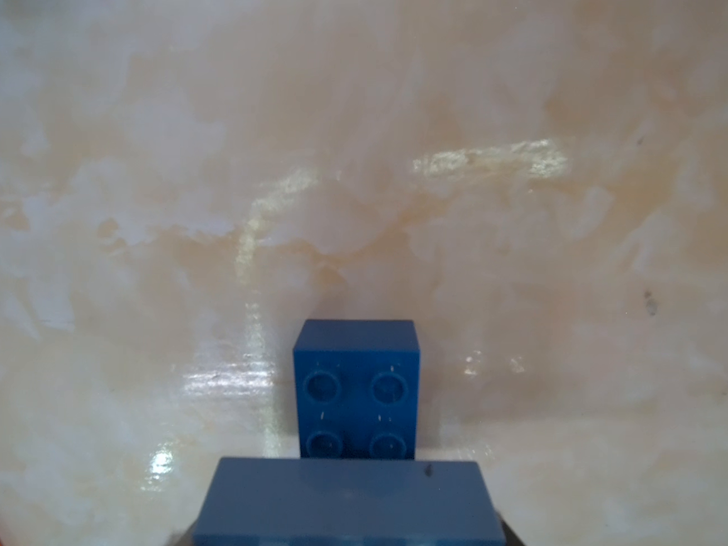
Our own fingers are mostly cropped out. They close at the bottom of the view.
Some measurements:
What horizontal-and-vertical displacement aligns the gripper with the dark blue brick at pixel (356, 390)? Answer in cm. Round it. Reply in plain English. Go 0 centimetres right and 3 centimetres up.
